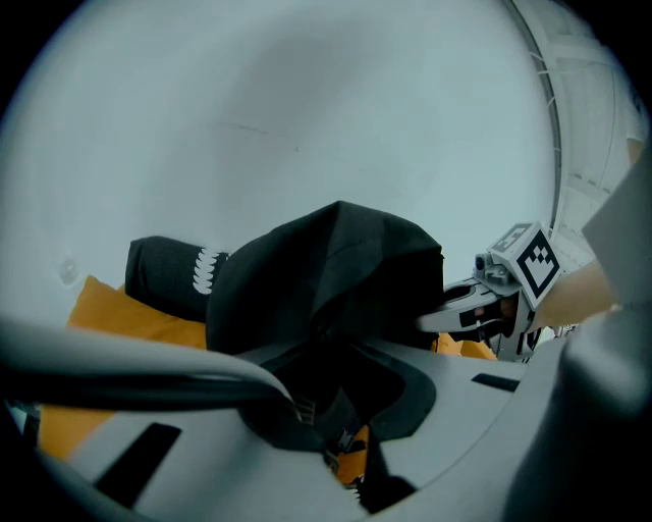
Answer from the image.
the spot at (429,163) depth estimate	35 cm
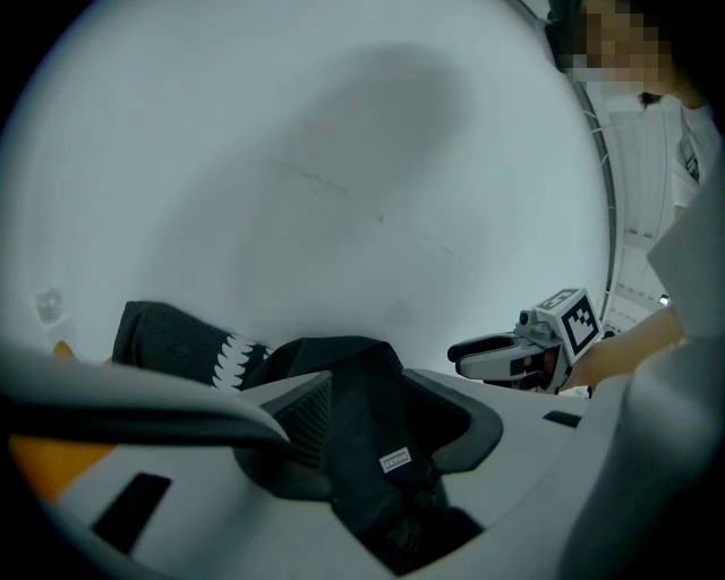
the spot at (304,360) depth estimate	16 cm
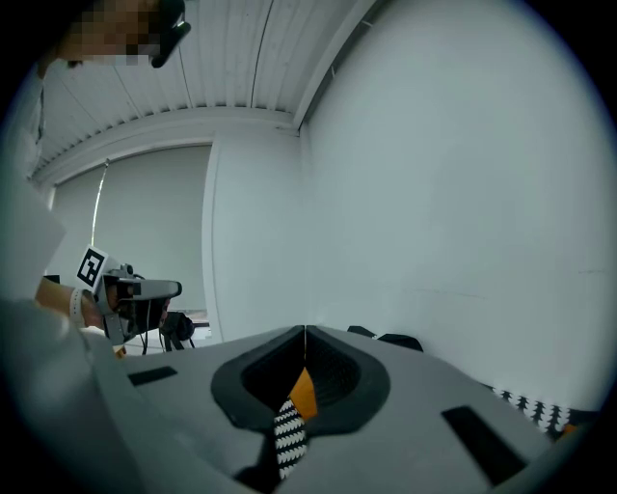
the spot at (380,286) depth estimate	67 cm
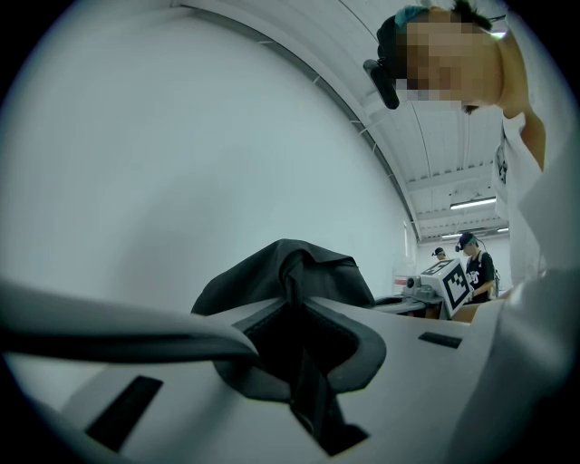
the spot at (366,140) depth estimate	137 cm
